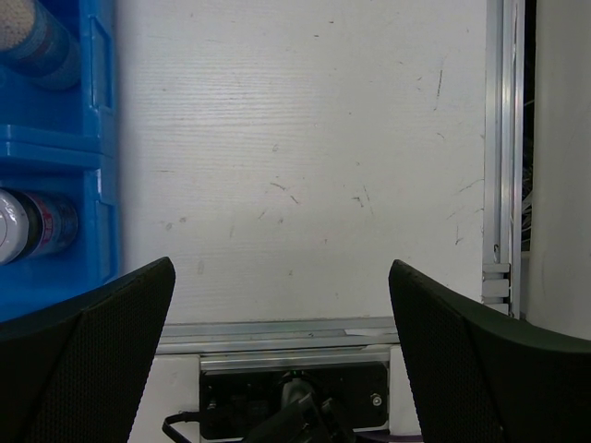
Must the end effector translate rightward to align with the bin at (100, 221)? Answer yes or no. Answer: No.
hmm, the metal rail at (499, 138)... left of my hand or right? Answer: Right.
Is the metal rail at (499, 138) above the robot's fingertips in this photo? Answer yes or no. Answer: Yes.
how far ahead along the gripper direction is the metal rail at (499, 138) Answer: 27.0 cm.
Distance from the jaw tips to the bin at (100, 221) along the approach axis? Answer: 11.7 cm.
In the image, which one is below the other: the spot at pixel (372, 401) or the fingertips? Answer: The spot at pixel (372, 401).
